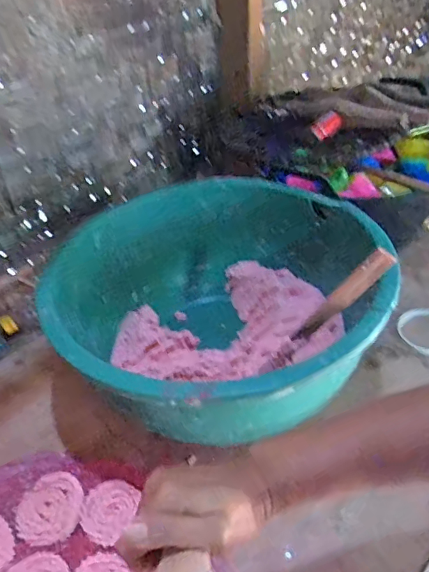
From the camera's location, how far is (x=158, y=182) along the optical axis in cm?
112.0

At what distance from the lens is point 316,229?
29.40 inches

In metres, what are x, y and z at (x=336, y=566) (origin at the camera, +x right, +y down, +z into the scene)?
(0.130, 0.300, 0.509)

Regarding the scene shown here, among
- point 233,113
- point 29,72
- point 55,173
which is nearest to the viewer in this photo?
point 29,72

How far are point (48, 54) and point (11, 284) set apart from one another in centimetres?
42.0

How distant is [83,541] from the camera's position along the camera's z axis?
0.535 metres

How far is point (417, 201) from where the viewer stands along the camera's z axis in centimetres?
79.5

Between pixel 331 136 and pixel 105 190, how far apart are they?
474 mm

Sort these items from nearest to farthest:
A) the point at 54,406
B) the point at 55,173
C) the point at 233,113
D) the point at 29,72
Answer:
the point at 54,406 → the point at 29,72 → the point at 55,173 → the point at 233,113

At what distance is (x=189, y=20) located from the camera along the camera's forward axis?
3.216 feet

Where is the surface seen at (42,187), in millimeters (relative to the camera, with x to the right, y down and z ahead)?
(-324, -185, 930)

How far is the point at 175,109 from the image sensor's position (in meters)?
1.067

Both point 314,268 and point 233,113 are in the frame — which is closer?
point 314,268

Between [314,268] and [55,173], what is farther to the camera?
[55,173]

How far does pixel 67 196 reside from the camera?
975 millimetres

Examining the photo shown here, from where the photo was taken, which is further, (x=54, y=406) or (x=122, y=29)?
(x=122, y=29)

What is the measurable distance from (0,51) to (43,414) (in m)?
0.565

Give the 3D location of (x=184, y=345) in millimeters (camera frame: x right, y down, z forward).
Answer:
(-44, 89, 728)

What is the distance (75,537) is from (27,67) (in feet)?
2.344

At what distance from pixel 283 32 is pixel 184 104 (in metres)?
0.309

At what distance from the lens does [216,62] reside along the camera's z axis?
3.463 feet

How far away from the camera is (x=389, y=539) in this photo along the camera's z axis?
53.1 cm

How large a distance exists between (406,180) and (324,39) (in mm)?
651
